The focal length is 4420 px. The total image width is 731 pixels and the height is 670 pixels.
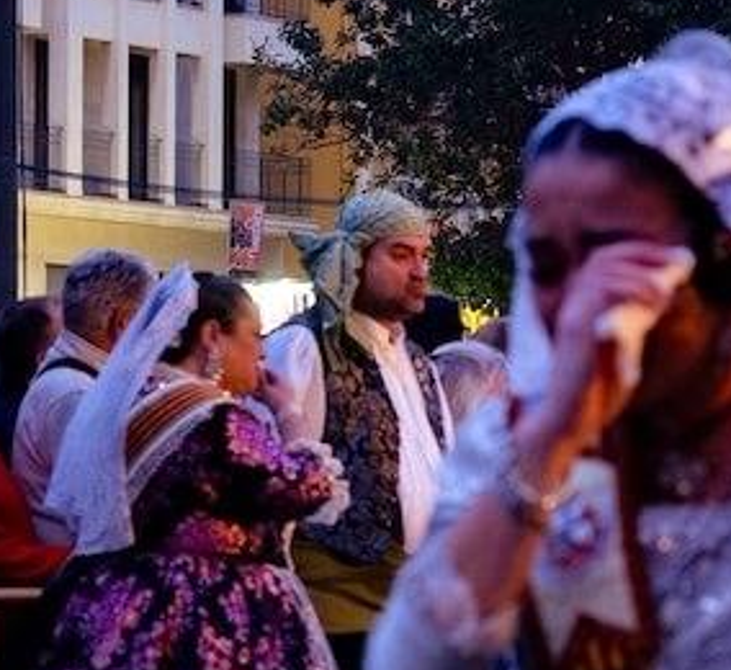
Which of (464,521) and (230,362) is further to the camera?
(230,362)

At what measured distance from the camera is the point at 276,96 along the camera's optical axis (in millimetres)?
51790

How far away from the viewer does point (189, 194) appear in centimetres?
6377

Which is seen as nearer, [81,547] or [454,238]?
[81,547]

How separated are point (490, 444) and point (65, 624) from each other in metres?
5.27

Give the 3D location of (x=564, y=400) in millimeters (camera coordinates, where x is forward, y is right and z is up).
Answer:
(3777, 170, -56)

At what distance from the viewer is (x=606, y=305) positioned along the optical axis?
3761 mm

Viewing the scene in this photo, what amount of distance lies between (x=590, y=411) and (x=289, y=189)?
62896mm

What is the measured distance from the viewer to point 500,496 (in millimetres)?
3866

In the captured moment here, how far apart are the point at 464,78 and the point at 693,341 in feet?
149

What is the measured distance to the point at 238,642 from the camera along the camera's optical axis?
919 cm

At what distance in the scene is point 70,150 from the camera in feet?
200

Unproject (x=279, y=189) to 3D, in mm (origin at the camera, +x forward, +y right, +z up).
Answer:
(66184, -1284, 2169)

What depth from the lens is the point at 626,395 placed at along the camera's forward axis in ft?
12.5

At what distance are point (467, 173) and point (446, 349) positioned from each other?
127 ft

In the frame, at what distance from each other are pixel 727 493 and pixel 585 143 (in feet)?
1.15

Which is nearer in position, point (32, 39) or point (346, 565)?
point (346, 565)

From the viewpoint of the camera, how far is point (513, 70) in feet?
160

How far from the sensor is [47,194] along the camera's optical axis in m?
60.2

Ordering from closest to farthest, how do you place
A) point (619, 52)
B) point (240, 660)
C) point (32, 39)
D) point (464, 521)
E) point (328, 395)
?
point (464, 521)
point (240, 660)
point (328, 395)
point (619, 52)
point (32, 39)

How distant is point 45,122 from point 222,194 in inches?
181

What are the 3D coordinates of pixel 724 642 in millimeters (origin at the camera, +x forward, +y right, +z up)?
(3963, 323, -277)

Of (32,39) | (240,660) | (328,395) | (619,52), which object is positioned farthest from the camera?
(32,39)
